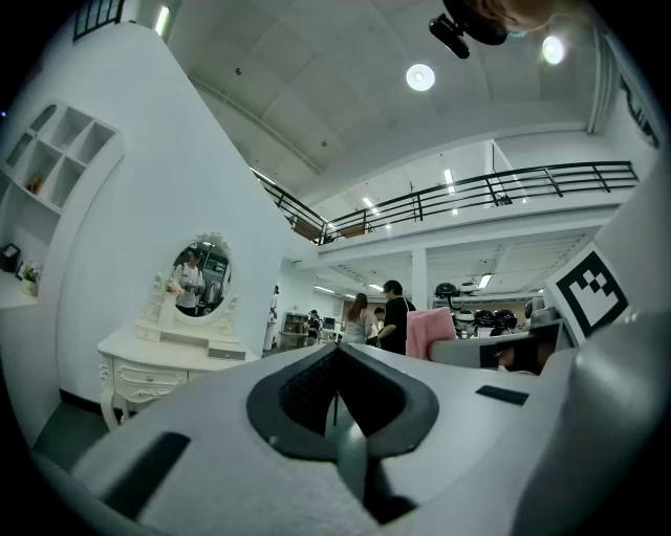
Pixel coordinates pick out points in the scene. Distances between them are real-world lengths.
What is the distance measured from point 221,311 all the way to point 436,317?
133.4 centimetres

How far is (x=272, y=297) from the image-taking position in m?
1.390

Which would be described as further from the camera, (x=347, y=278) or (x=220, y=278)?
(x=347, y=278)

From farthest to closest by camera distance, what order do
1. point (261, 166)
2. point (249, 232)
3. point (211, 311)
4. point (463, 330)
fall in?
point (261, 166) → point (463, 330) → point (249, 232) → point (211, 311)

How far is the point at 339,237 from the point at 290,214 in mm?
1284

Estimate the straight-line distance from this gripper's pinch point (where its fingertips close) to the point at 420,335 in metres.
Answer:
0.102

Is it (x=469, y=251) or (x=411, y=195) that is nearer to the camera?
(x=469, y=251)

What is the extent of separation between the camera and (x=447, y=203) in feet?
8.243

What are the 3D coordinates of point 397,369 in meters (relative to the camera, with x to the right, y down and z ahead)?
(0.033, 0.056, 0.071)

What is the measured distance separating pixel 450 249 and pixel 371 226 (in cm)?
169.6

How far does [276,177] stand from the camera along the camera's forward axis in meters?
5.086

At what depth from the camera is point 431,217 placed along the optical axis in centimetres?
233.8

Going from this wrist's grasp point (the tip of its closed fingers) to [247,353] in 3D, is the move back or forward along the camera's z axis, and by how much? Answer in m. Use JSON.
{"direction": "forward", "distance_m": 0.857}

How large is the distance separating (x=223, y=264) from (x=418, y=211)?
3237mm

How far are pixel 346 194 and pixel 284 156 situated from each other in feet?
7.800

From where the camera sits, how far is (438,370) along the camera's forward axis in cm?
6.3

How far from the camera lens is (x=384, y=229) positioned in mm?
2788

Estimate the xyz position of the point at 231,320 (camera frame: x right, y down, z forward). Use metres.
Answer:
(-0.817, 0.450, 1.057)

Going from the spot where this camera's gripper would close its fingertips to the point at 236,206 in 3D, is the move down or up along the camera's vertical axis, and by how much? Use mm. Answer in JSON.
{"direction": "up", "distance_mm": 542}

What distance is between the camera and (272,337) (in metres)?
3.439

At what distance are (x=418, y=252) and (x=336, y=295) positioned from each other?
3738 mm

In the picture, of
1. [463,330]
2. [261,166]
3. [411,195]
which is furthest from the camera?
[261,166]

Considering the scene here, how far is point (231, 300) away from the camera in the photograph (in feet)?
3.556

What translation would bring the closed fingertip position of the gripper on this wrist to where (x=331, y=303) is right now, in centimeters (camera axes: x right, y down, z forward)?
(-15.5, 134.7, 534.0)

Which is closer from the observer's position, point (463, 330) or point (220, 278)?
point (220, 278)

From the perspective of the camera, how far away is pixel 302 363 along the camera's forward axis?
77mm

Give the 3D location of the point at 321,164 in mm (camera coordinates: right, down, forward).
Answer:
(-471, -3185, 4573)
